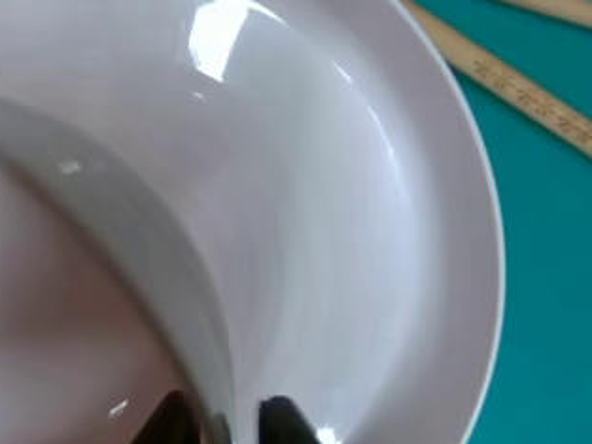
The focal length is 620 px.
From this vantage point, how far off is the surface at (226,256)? 15.5 centimetres, roughly.
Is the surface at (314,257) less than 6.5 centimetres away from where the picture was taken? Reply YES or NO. NO
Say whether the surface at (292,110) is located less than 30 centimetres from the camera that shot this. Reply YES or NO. YES
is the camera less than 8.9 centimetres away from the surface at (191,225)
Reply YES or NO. NO
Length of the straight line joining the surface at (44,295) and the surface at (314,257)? They're about 6.7 centimetres apart.
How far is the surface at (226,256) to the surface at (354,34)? The distance is about 6.1 centimetres.
